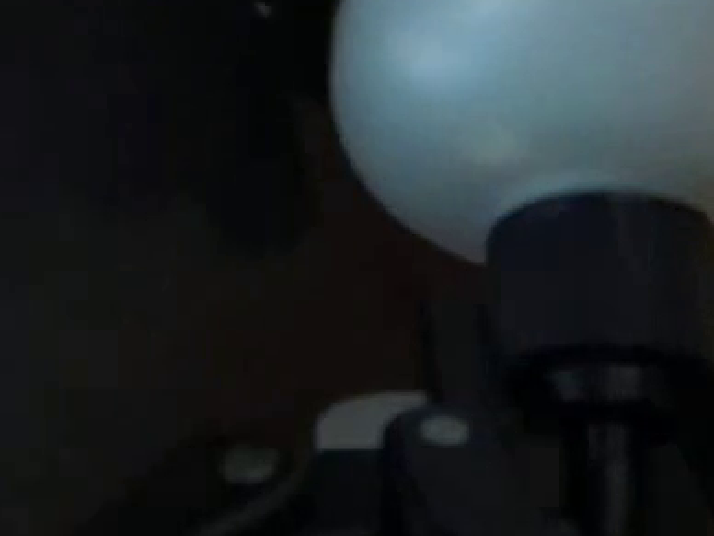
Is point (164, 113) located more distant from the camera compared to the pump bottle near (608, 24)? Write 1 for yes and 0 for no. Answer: 1
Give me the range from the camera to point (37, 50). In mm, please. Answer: Looks like 175 mm.
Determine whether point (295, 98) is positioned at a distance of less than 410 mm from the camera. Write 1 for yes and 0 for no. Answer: 1
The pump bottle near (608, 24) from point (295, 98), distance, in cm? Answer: ~7.1 cm
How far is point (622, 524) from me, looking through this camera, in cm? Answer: 13.8 cm from the camera.
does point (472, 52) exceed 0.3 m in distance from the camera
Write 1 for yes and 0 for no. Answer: 0
